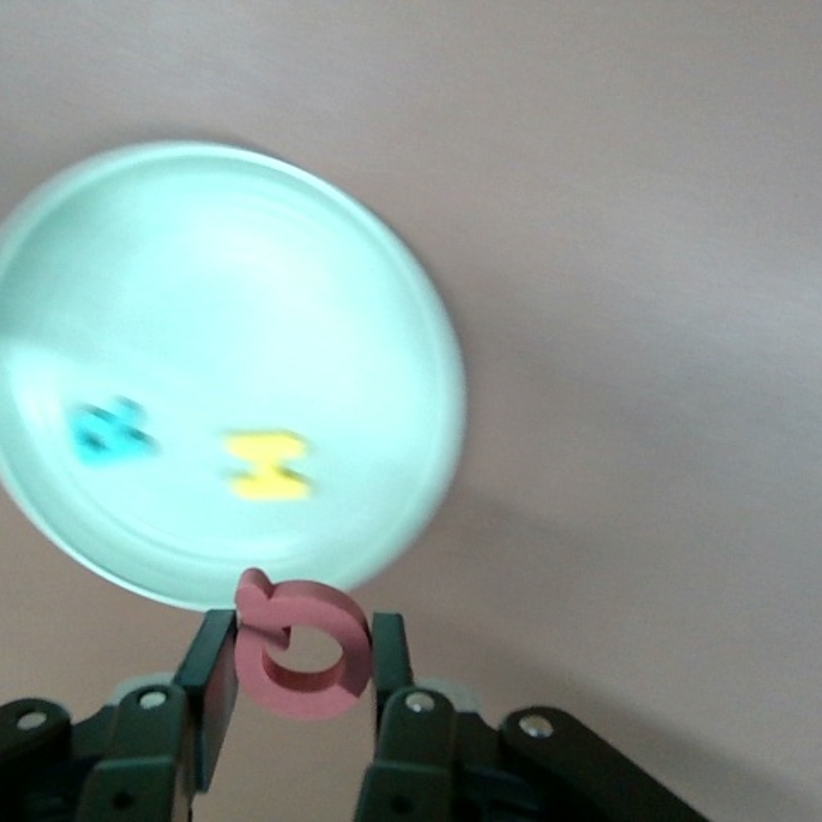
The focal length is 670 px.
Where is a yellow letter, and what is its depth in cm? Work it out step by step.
Position in the image: (266, 466)
Edge pixels: (265, 430), (270, 500)
Size in the image = sqrt((270 - 265)**2 + (500 - 430)**2) = 70 px
Physical size ~ 3.2 cm
Distance = focal length * physical size / size in the image = 670 * 3.2 / 70 = 30.6 cm
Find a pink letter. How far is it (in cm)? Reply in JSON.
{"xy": [291, 699], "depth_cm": 15.0}
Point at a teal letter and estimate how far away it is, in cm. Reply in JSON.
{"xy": [110, 434], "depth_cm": 29.4}
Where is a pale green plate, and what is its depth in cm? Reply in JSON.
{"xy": [202, 274], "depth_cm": 27.4}
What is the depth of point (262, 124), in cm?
25.5
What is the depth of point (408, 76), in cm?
24.6
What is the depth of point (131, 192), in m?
0.26
